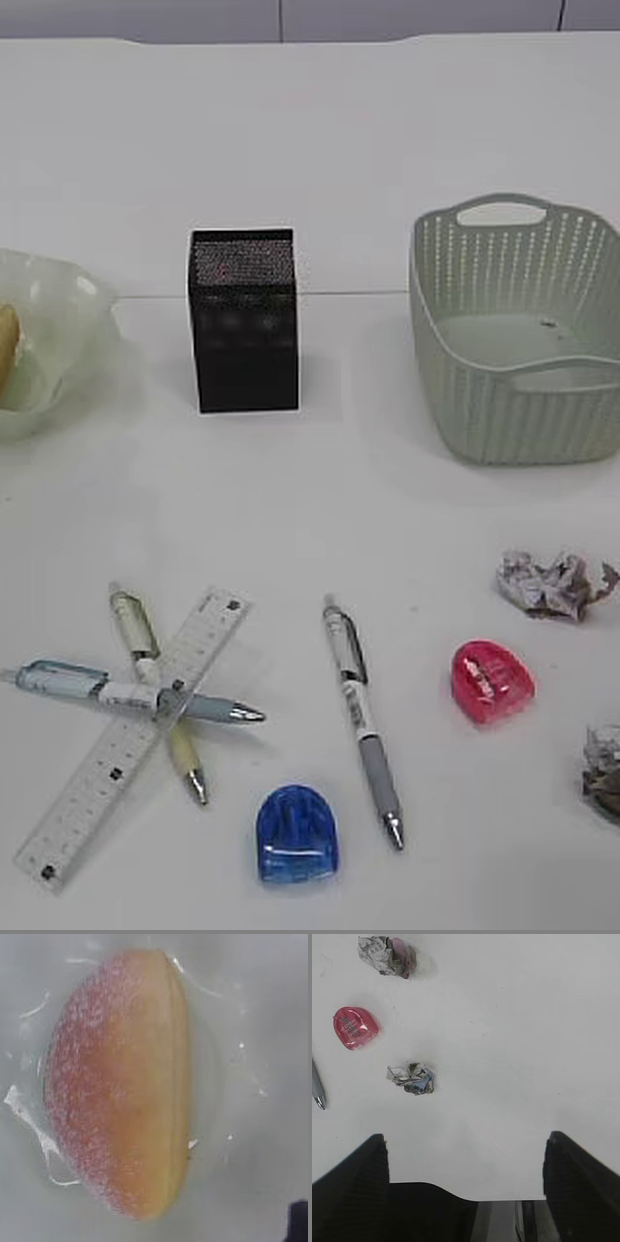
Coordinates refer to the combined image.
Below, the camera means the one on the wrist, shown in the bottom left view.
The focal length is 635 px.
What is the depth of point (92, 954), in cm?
30.8
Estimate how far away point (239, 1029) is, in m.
0.309
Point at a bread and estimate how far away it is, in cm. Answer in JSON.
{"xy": [122, 1100], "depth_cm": 25.4}
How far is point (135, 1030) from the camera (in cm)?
25.6
